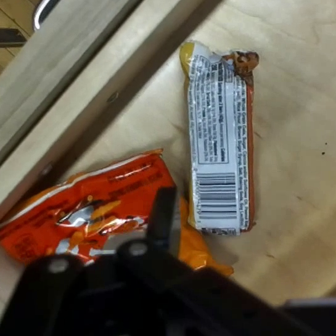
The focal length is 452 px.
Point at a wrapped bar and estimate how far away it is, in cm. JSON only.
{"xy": [220, 137], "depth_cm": 27.2}
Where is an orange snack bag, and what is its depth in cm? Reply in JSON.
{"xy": [89, 211], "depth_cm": 28.1}
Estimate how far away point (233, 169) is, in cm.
27.8
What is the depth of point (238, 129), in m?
0.268
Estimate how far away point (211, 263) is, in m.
0.297
